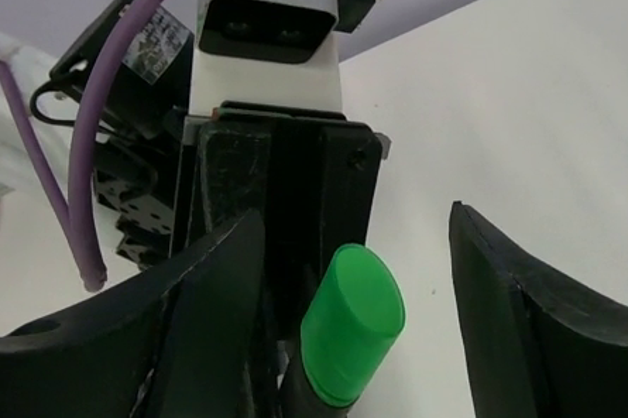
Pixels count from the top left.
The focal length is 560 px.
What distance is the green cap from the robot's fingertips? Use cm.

3.1 cm

